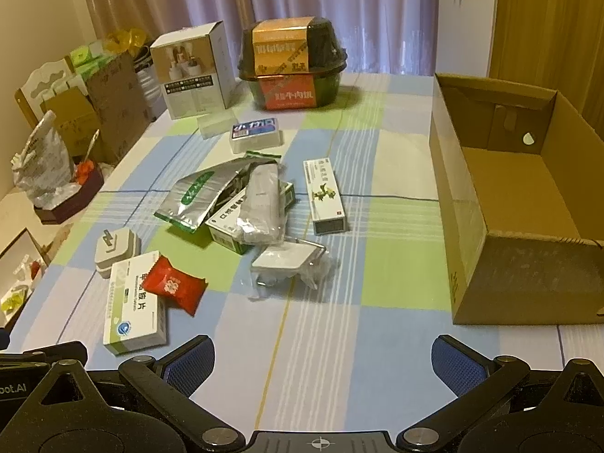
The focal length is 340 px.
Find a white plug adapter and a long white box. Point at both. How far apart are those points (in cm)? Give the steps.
White plug adapter: at (115, 248), depth ≈ 39.5 cm
Long white box: at (326, 195), depth ≈ 42.5 cm
Gap across the image ≈ 28.4 cm
Depth gap = 42.5 - 39.5 = 3.0 cm
Distance = sqrt(gap across the image^2 + depth gap^2) = sqrt(28.4^2 + 3.0^2) = 28.6 cm
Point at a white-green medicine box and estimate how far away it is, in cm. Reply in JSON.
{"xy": [136, 303], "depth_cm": 33.8}
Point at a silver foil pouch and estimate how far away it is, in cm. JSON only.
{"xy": [199, 195], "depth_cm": 42.1}
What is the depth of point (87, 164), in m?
1.005
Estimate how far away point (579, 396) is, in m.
0.066
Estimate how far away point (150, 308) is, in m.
0.333
